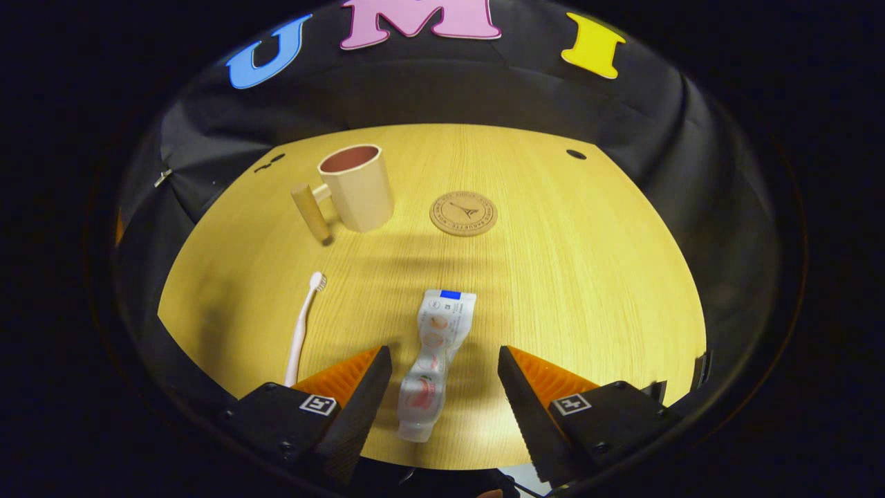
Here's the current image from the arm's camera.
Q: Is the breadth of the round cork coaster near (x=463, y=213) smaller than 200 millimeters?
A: yes
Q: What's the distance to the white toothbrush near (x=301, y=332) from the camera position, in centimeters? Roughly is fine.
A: Around 18 centimeters.
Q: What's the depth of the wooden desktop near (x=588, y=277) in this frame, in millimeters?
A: Around 221 millimeters.
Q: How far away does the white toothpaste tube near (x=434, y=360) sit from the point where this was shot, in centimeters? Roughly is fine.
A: Looks like 15 centimeters.
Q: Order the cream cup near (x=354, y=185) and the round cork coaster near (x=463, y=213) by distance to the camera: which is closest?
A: The cream cup sits closer.
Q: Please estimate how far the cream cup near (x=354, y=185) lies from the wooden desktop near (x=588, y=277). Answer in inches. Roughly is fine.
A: Looks like 11 inches.
